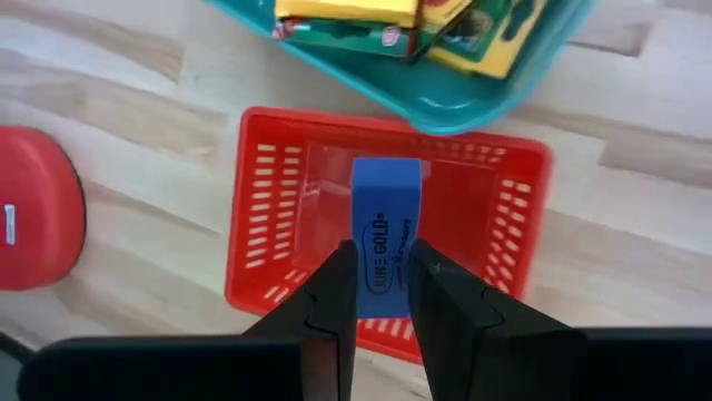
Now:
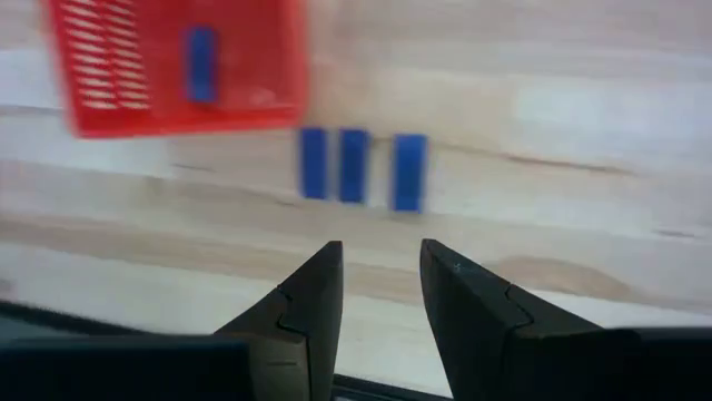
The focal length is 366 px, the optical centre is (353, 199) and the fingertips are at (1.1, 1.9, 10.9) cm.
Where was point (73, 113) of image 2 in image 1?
[230, 276]
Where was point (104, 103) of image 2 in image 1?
[256, 260]
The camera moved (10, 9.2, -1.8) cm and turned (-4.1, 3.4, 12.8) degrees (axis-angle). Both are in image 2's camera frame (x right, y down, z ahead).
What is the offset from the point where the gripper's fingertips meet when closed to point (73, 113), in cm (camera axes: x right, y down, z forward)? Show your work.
Same point in image 1: (230, 276)
Lens distortion: small
With the camera's turn undone = (230, 276) rotated by (4.1, -3.4, -12.8) degrees = (225, 278)
Shift in y = 278 - 113 = 165 px
Pixels from centre = 278 - 199 = 79 px
Depth = (focal length * move down - pixels from centre * move ahead) / shift = (366 * 9.2 - 79 * (-1.8)) / 165 = (3367.2 - (-142.2)) / 165 = 3509.4 / 165 = 21.3 cm
Right of the camera ≈ -16.5 cm
Down from the camera ≈ -5.1 cm
Offset = (right, down, depth) - fingertips = (-16.5, -5.1, 21.3) - (1.1, 1.9, 10.9) = (-17.6, -7.0, 10.4) cm
Between the fingers? no
